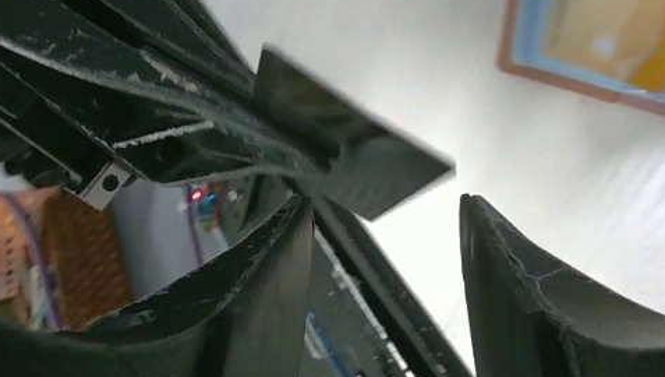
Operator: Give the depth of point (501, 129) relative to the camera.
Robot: about 26.4 cm
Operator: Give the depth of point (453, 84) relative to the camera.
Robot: about 28.4 cm
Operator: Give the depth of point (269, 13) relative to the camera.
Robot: about 42.4 cm
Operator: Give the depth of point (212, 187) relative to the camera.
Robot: about 53.3 cm
